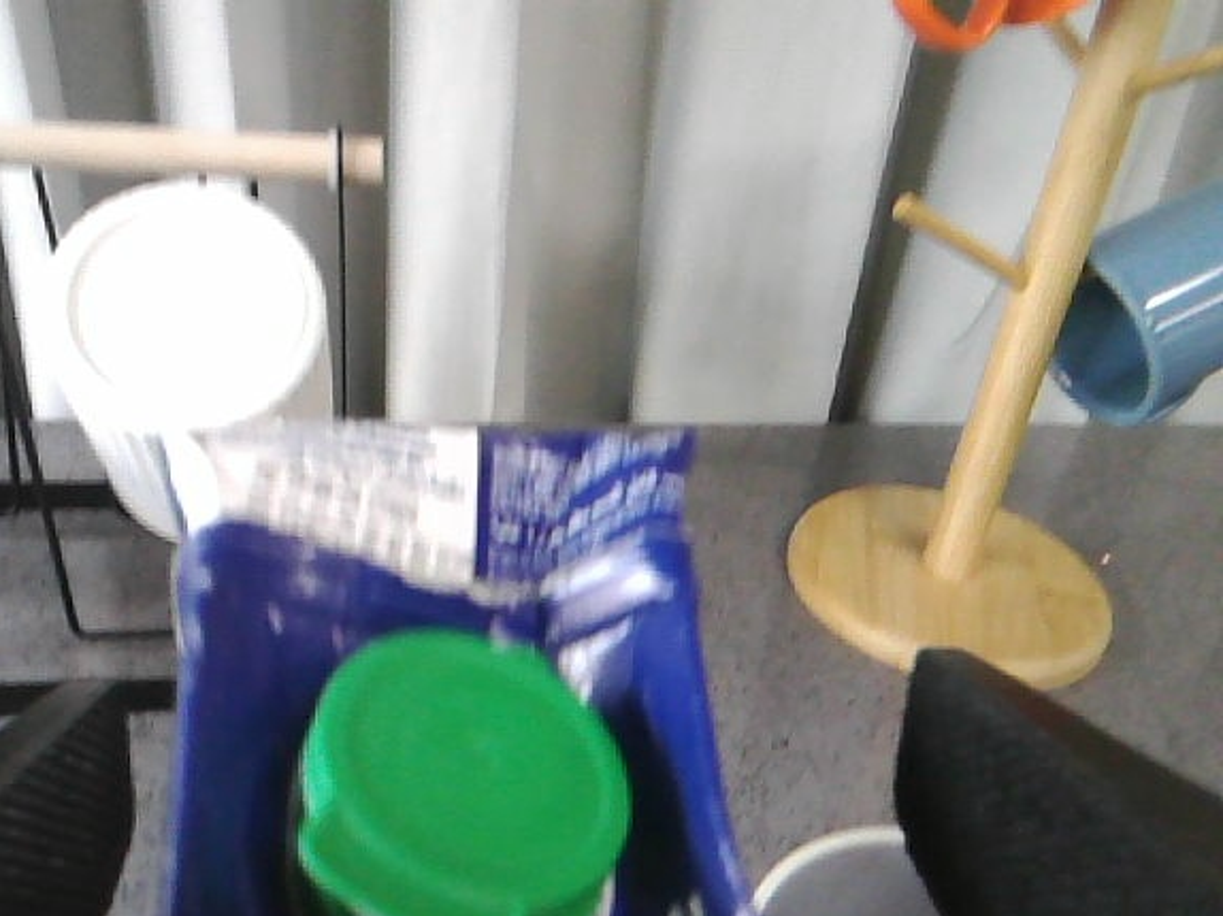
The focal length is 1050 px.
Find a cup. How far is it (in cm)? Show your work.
Pixel: (1164, 299)
Opposite edges: (1137, 218), (1137, 422)
Apparent size = 422 - 218 = 204 px
Physical size ≈ 7.5 cm
Distance = focal length * physical size / apparent size = 1050 * 7.5 / 204 = 38.6 cm
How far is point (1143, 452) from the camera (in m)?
0.58
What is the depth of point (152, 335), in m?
0.28
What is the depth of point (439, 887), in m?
0.10
